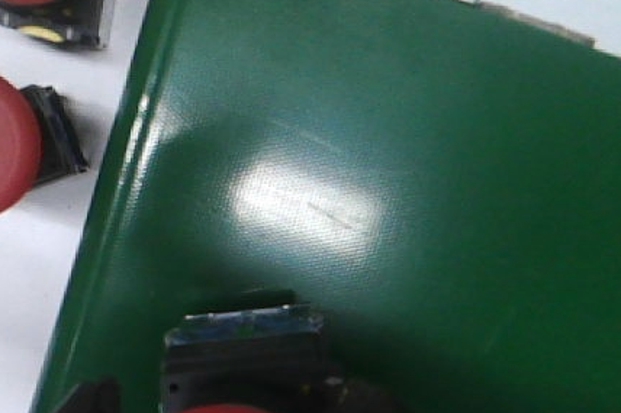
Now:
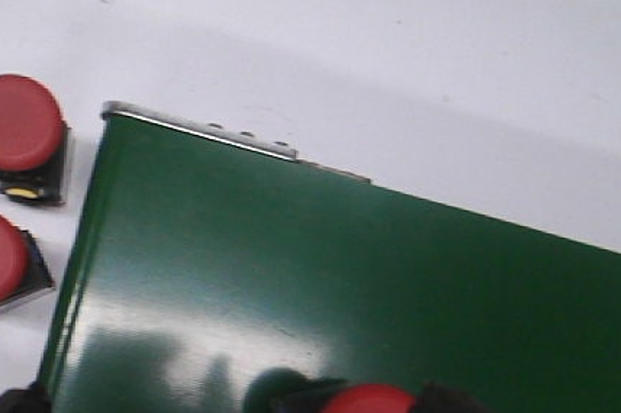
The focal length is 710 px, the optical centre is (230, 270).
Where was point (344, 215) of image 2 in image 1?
[541, 102]
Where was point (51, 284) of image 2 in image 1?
[85, 167]
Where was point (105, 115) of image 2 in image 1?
out of view
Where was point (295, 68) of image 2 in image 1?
out of view
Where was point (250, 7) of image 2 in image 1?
out of view
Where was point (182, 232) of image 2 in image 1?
[282, 118]
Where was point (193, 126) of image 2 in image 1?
out of view
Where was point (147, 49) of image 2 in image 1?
out of view
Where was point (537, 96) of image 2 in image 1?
out of view
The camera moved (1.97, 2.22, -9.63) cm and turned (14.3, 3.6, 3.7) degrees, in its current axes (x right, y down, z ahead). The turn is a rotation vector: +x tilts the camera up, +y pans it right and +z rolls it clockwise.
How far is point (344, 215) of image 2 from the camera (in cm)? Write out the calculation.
Match in image 1: (541, 102)
Lens distortion: small
With the camera's turn undone = (541, 102) rotated by (-14.3, -3.6, -3.7) degrees = (476, 267)
Shift in x = 476 − 344 = 132 px
Pixels from centre = 476 − 230 = 246 px
Depth = (focal length × move right − pixels from centre × move ahead) / shift = (710 × 1.97 − 246 × (-9.63)) / 132 = (1398.7 − (-2368.98)) / 132 = 3767.68 / 132 = 28.5 cm
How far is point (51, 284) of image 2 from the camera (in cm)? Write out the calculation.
Match in image 1: (85, 167)
Lens distortion: small
With the camera's turn undone = (85, 167) rotated by (-14.3, -3.6, -3.7) degrees = (38, 356)
Shift in y = 356 − 284 = 72 px
Pixels from centre = 356 − 270 = 86 px
Depth = (focal length × move down − pixels from centre × move ahead) / shift = (710 × 2.22 − 86 × (-9.63)) / 72 = (1576.2 − (-828.18)) / 72 = 2404.38 / 72 = 33.4 cm
